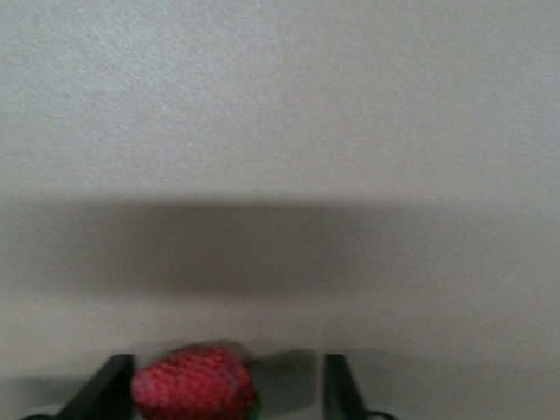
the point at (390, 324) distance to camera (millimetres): 154
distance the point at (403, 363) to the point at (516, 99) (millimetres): 94
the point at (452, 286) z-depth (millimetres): 155
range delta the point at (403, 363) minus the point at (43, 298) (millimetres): 22
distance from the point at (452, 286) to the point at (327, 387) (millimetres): 53
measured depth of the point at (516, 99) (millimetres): 150
